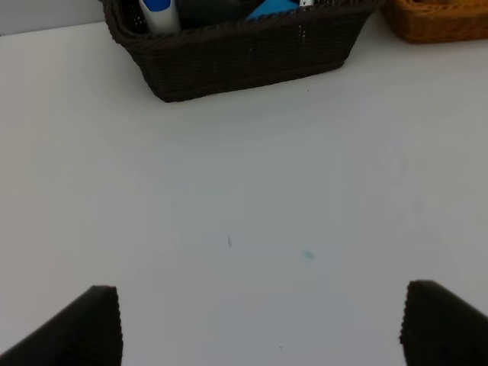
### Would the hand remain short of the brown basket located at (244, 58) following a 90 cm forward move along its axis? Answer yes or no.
No.

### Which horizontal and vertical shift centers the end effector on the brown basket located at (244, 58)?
0.5 cm left / 0.8 cm up.

